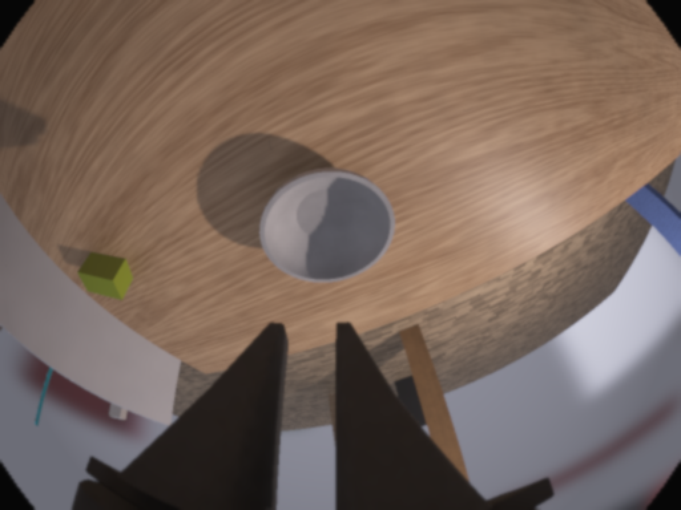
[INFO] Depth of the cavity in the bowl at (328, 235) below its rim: 1.2 inches
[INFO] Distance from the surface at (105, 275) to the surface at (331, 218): 10.0 inches
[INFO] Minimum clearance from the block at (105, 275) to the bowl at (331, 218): 7.2 inches
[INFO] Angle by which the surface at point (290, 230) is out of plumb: 60°
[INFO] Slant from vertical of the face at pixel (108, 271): 1°
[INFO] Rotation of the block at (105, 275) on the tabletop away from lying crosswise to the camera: 17°
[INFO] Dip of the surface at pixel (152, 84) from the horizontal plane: 0°
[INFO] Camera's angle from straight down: 42°
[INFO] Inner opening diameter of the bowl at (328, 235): 3.8 inches
